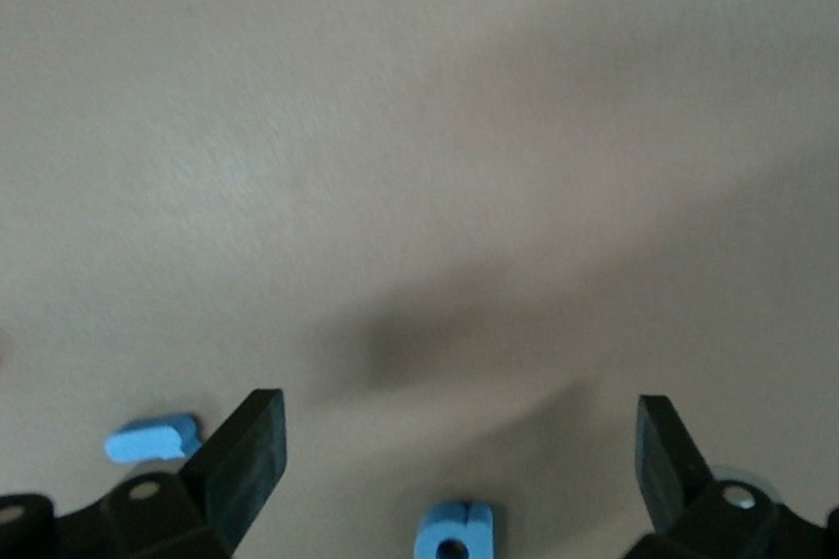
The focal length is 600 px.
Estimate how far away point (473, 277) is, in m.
0.17
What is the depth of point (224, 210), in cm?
17.4
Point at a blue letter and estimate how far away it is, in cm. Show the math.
Location: (455, 528)
Endpoints: (417, 530), (495, 530)
Size in pixels = 495 − 417 = 78 px
Physical size ≈ 2.4 cm
Depth = focal length × physical size / size in pixels = 600 × 2.4 / 78 = 18.5 cm
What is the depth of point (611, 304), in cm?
17.5
